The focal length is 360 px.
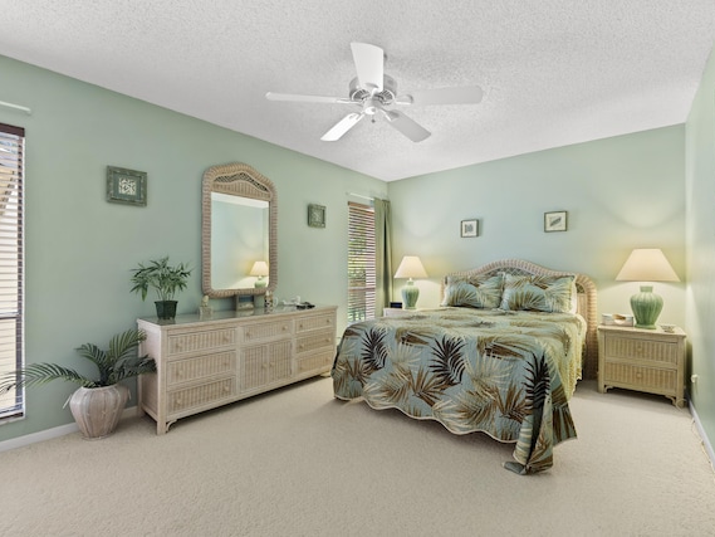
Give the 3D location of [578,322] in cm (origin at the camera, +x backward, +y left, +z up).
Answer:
(-362, -221, -54)

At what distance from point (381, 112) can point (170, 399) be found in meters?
2.64

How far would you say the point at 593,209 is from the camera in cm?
415

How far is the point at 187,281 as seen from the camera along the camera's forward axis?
3.35 metres

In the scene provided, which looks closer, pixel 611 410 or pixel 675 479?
pixel 675 479

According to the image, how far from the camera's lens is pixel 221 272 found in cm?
360

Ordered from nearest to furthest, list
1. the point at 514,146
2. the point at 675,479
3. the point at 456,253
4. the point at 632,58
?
the point at 675,479 < the point at 632,58 < the point at 514,146 < the point at 456,253

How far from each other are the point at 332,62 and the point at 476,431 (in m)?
2.81

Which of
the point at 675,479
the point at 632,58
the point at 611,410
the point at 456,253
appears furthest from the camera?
the point at 456,253

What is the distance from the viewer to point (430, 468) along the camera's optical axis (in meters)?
2.21

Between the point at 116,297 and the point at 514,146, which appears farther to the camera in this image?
the point at 514,146

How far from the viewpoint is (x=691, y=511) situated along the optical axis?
1841 millimetres

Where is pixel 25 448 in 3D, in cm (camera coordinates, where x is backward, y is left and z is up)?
(-240, 227, -123)

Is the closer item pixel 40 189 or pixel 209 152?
pixel 40 189

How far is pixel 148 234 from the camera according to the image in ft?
10.1

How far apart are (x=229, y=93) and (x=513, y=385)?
3.08m

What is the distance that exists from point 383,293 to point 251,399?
9.33 feet

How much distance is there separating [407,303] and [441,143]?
2194mm

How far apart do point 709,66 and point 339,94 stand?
2588mm

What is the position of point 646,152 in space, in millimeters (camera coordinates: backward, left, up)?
(-3831, -3041, 1218)

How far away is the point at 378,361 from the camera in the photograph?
302 cm

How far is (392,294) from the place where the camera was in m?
5.83

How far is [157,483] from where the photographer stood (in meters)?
2.03
